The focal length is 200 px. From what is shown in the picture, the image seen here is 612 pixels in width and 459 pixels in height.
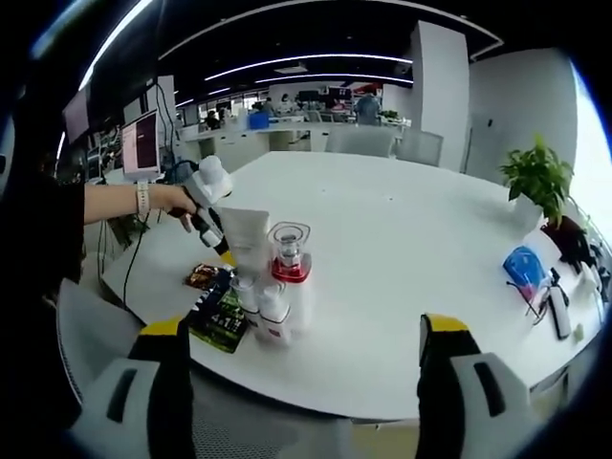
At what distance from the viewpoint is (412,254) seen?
15.16 inches

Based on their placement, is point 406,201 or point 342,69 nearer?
point 406,201

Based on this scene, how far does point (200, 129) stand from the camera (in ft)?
10.810

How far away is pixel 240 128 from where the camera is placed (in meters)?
2.642

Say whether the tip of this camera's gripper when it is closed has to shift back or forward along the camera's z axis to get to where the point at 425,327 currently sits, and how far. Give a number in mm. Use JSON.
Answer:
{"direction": "back", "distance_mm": 44}

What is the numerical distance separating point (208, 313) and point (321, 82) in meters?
6.185

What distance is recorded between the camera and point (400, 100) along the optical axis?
4.269 m

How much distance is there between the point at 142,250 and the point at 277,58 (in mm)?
5230

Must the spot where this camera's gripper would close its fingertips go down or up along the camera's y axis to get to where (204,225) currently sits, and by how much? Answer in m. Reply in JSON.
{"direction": "up", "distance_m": 0.063}

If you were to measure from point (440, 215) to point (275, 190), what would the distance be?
21.61 inches

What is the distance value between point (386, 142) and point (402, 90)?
4.953m

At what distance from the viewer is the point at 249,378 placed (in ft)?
0.663

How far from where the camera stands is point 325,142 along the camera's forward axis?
223.5cm

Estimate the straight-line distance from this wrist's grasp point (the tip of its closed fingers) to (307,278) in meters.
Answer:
0.076

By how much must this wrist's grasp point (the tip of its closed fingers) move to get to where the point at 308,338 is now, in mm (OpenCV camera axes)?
(-5, 98, 126)

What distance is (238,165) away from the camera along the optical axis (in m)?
2.850

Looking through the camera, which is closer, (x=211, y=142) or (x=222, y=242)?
(x=222, y=242)

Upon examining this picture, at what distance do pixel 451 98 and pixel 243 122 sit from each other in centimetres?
291.9

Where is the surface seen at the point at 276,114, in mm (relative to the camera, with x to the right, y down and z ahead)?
(-723, -3060, 4689)

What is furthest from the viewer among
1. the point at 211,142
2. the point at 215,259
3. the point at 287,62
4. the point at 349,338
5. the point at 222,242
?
the point at 287,62

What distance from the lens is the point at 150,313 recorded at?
0.272m

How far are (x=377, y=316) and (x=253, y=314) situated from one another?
0.608ft

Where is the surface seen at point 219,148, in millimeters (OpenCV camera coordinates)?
(-1327, -1271, 2786)

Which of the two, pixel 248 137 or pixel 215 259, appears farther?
pixel 248 137

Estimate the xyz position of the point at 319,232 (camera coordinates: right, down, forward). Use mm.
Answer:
(36, 7, 468)

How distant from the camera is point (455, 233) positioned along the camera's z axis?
0.433m

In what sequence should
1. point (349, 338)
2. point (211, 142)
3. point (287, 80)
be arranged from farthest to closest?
1. point (287, 80)
2. point (211, 142)
3. point (349, 338)
